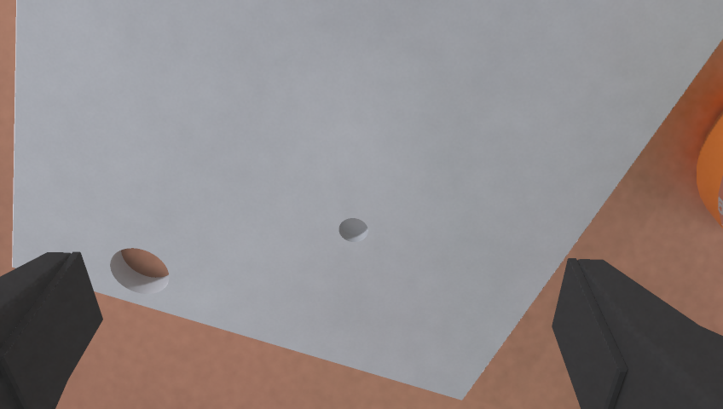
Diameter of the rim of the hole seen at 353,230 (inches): 0.4 inches
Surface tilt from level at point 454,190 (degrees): 0 degrees
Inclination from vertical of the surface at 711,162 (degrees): 0 degrees
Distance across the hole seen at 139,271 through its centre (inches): 0.8 inches
